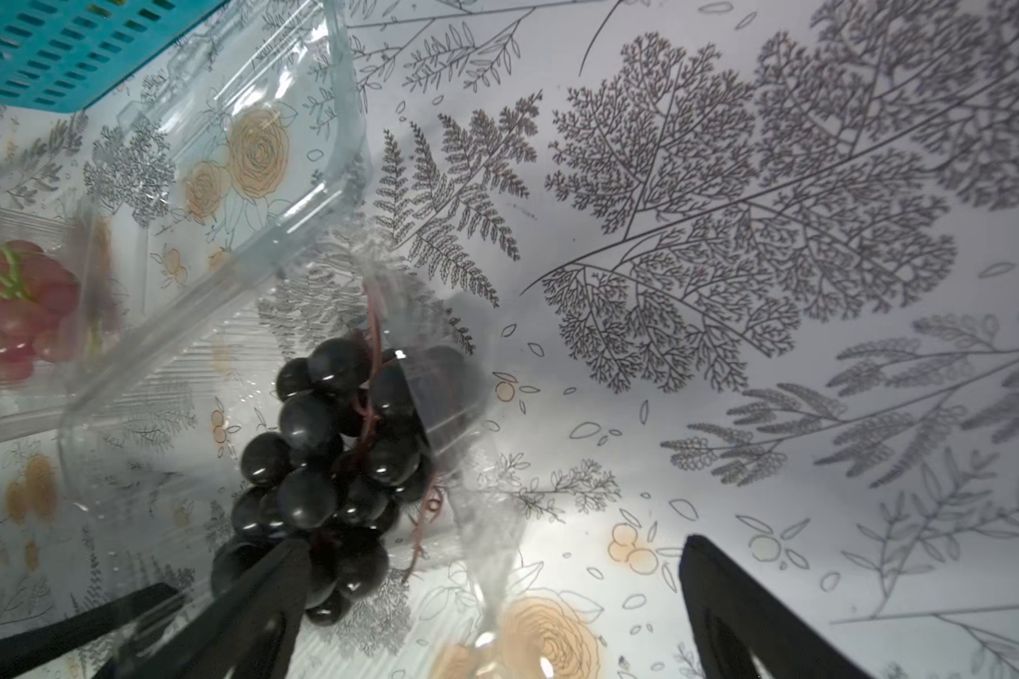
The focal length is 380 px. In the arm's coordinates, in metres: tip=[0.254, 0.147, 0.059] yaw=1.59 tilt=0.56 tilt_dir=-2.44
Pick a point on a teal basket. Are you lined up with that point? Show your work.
Teal basket: at (45, 55)
Spot straight below the gripper: (541, 481)
Error right in the image: about -0.248 m
Error up in the image: about 0.181 m
Image right, in the arm's axes = (cos(yaw), sin(yaw)) = (cos(1.59), sin(1.59)) = (-0.019, 1.000)
Image up, in the arm's axes = (-sin(yaw), cos(yaw)) = (-1.000, -0.019)
Move = error right * image right + error up * image up = -0.248 * (-0.019, 1.000) + 0.181 * (-1.000, -0.019) = (-0.176, -0.251) m
Target = tip + move = (0.254, 0.147) + (-0.176, -0.251) = (0.078, -0.104) m
Distance to move = sqrt((-0.176)^2 + (-0.251)^2) = 0.307 m
Lined up (within 0.02 m)? 0.307 >= 0.02, so no
